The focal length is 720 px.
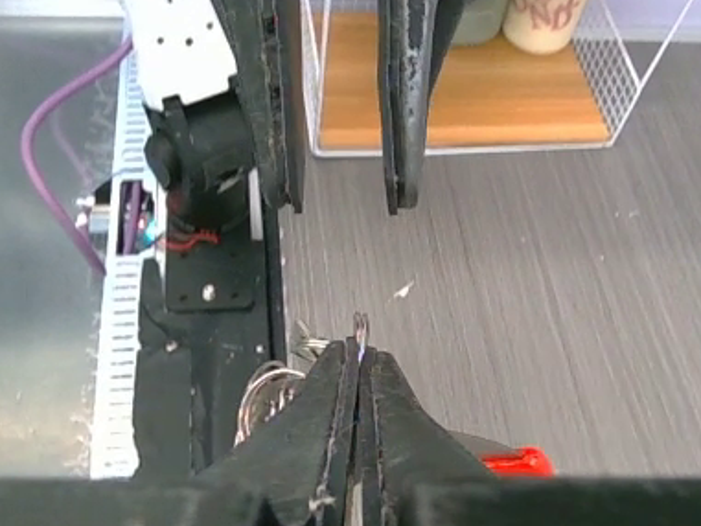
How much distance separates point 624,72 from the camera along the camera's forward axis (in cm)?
70.4

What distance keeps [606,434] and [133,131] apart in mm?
483

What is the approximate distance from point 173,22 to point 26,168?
0.25 m

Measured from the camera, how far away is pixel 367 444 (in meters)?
0.09

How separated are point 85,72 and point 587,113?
494 millimetres

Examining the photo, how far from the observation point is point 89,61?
0.71 metres

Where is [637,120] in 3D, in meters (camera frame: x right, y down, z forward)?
(0.298, -0.148, 0.741)

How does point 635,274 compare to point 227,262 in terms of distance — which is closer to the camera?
point 227,262

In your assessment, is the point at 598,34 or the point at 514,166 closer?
the point at 514,166

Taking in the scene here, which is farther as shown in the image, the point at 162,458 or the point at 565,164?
the point at 565,164

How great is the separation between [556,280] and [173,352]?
0.33m

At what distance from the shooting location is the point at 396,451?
0.291 ft

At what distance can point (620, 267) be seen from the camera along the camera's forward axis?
63.6 centimetres

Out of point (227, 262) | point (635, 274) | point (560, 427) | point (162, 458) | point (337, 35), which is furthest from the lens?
point (337, 35)

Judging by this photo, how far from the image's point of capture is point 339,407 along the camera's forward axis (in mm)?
106

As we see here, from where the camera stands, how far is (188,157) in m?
0.49

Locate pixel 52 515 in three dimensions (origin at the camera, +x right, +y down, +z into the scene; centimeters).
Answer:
(-1.4, 1.2, 3.4)

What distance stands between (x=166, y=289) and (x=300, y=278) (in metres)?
0.11

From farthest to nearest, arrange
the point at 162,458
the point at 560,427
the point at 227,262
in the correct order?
1. the point at 227,262
2. the point at 560,427
3. the point at 162,458

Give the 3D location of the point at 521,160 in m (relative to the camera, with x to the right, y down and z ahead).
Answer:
(0.165, -0.098, 0.693)

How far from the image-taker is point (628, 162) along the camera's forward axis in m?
0.71

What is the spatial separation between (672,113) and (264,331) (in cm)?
49.7

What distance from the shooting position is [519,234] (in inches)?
25.38
